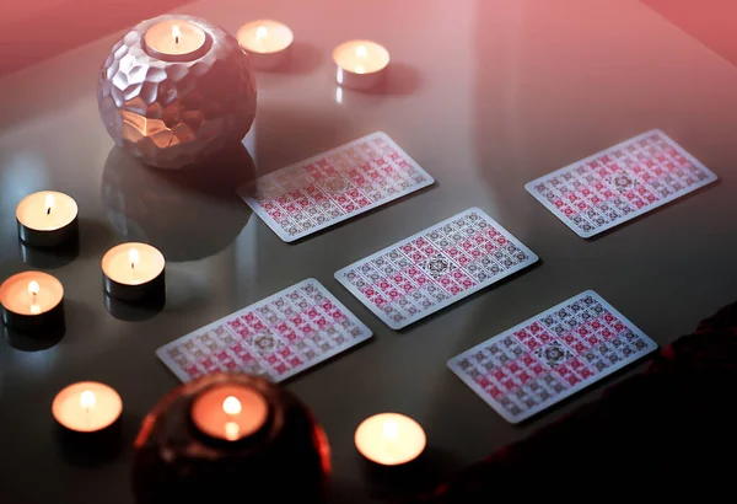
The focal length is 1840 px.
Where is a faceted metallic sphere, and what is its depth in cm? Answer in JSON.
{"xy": [176, 97], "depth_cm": 110.6}
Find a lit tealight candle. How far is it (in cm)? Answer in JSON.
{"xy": [230, 412], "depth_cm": 89.4}
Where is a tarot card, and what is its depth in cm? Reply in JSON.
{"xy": [269, 336], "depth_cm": 107.0}
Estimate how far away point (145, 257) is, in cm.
110.3
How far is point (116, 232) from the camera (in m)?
1.13
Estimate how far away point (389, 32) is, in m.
1.31
